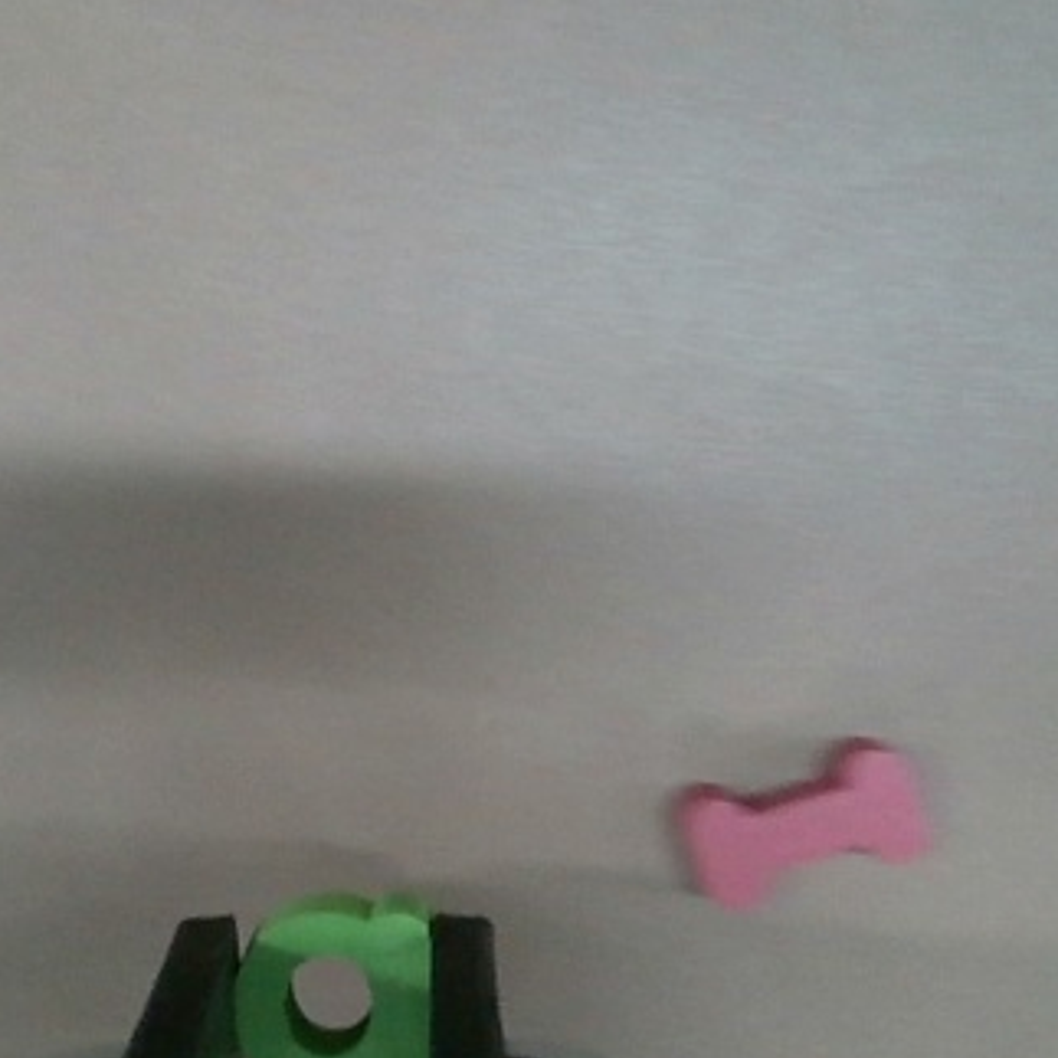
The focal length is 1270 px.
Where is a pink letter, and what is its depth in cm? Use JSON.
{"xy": [804, 830], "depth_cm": 17.6}
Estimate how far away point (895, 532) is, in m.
0.179
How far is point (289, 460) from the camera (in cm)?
18.1
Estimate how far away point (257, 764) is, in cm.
18.5
